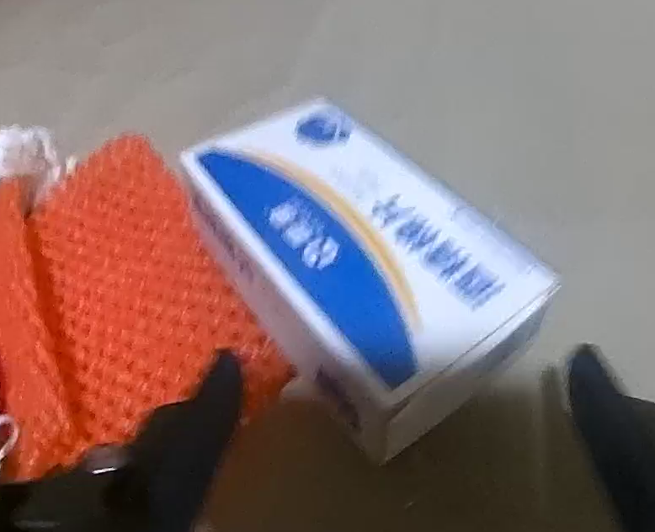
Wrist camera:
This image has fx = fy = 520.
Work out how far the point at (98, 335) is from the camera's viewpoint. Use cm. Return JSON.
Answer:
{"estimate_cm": 17.3}
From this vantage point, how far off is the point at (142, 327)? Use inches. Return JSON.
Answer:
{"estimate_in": 6.6}
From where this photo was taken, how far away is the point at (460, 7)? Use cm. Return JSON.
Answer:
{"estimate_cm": 22.2}
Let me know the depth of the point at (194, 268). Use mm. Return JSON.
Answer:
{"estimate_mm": 174}
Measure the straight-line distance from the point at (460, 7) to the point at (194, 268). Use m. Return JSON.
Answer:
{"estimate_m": 0.173}
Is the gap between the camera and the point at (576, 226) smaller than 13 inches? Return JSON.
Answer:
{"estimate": true}
